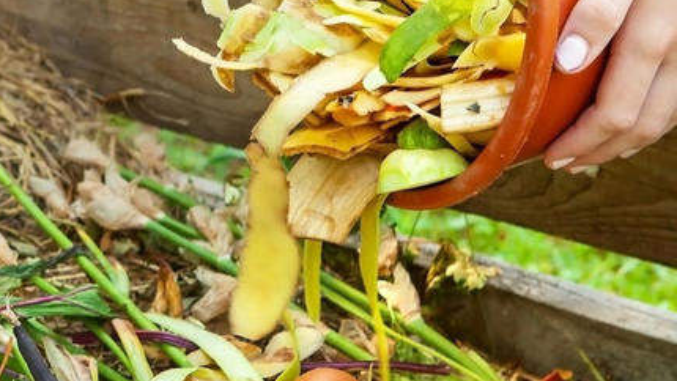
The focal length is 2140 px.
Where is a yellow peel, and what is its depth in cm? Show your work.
Location: (265, 252)
Edge pixels: (257, 339), (271, 156)
Span in pixels = sqrt((271 - 257)^2 + (339 - 156)^2) = 184 px
Actual span: about 7.6 cm
Depth = focal length * actual span / span in pixels = 2140 * 7.6 / 184 = 88.4 cm
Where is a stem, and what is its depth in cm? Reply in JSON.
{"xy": [81, 258], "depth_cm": 97.9}
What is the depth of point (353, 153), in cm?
84.1
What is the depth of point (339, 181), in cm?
85.7
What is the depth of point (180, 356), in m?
0.934
